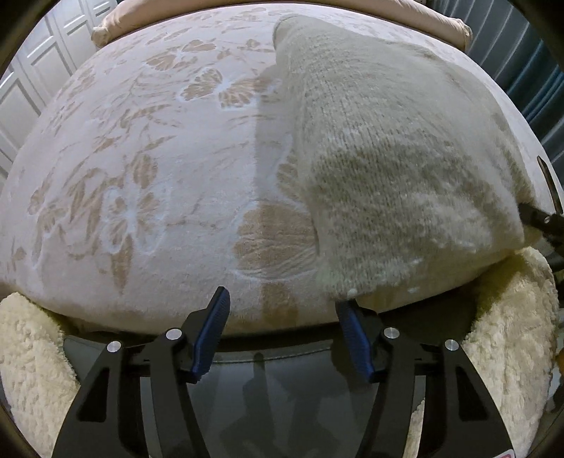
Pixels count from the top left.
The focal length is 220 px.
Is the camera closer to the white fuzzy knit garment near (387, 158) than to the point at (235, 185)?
Yes.

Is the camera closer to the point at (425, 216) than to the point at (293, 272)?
Yes.

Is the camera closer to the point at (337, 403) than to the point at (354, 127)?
No.

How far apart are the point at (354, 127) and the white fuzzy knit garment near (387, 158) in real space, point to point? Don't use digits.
Two centimetres.

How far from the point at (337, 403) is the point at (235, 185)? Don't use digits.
Eighteen centimetres.

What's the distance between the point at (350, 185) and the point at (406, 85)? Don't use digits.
Eight centimetres.

